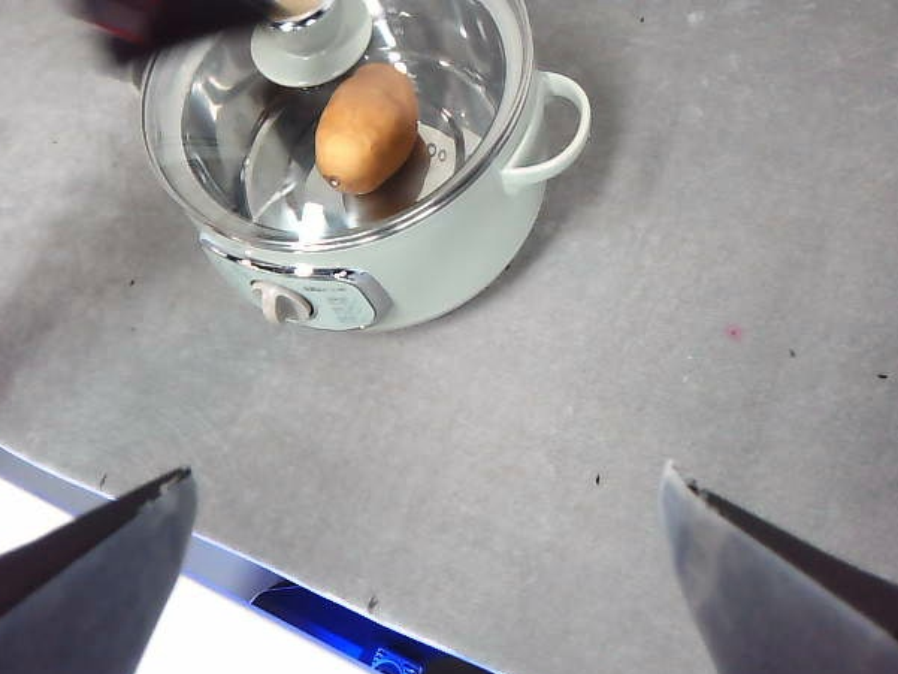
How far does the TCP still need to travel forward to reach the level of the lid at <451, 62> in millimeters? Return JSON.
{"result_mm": 403}
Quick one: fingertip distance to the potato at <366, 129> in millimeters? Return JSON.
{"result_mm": 338}
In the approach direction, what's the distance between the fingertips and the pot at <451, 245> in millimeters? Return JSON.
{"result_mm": 278}
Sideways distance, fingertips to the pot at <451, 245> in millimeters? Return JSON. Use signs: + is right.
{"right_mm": 7}
